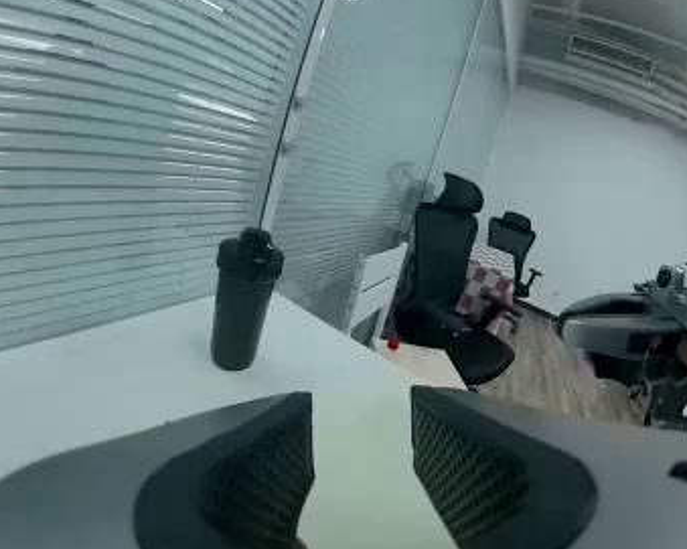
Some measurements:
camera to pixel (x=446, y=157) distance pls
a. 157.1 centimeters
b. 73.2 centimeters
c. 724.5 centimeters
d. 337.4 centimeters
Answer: a
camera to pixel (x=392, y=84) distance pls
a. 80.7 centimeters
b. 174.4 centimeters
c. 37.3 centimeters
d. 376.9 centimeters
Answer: a
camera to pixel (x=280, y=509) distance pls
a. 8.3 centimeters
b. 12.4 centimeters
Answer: a
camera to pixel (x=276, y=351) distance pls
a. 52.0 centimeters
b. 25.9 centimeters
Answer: a
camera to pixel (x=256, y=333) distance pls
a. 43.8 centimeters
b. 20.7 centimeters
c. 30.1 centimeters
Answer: a
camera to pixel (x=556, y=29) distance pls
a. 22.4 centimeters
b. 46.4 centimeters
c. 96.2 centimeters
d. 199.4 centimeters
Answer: d
